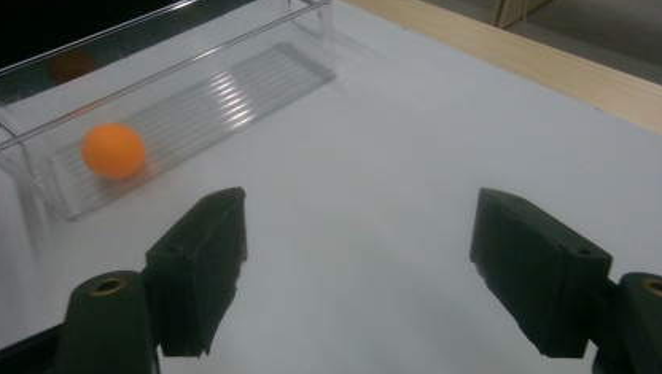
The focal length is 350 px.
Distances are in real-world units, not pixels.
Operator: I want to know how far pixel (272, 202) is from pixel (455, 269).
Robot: Measured point to point, pixel (272, 202) and pixel (455, 269) are 12.7 cm apart.
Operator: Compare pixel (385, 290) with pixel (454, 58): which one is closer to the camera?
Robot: Of pixel (385, 290) and pixel (454, 58), nearest the camera position is pixel (385, 290).
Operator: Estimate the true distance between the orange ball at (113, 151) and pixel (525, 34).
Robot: A string stretched from the orange ball at (113, 151) to pixel (525, 34) would measure 176.4 cm.
